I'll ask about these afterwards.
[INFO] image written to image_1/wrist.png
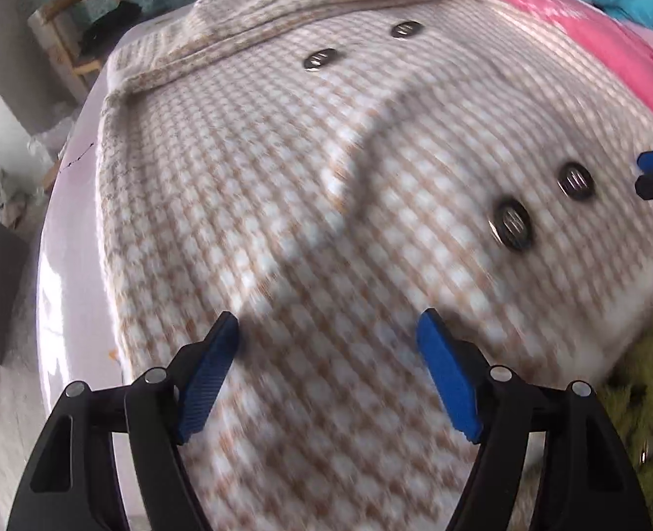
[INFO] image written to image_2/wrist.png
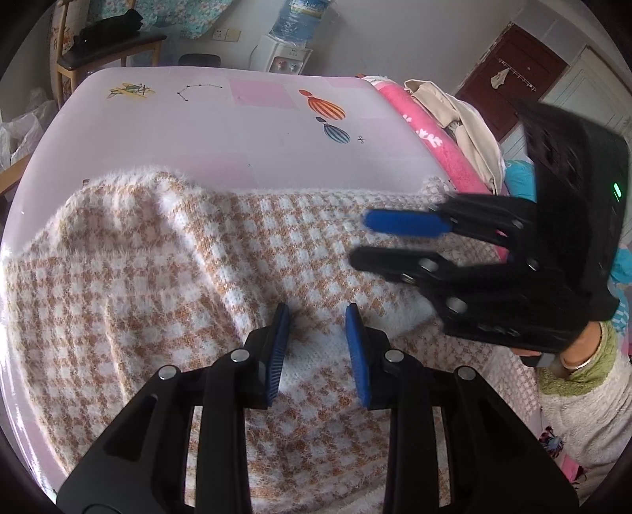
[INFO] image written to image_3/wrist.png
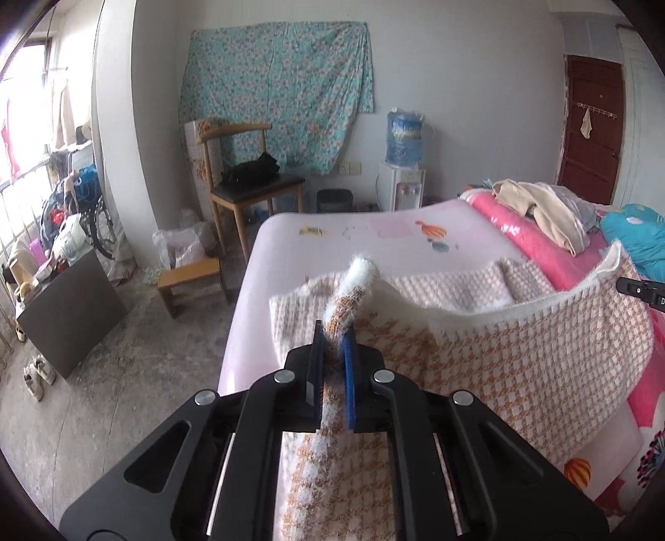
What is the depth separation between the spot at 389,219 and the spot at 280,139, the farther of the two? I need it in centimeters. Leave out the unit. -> 93.1
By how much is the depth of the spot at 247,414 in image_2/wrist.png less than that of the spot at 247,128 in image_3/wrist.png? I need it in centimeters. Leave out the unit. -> 111.4
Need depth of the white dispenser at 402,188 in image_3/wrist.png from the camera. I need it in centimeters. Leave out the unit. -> 167.6
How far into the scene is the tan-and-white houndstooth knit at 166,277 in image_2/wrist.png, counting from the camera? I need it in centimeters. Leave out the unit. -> 10.1
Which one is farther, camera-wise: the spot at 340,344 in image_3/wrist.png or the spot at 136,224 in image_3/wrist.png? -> spot at 136,224 in image_3/wrist.png
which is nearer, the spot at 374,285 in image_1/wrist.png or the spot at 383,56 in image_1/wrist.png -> spot at 374,285 in image_1/wrist.png
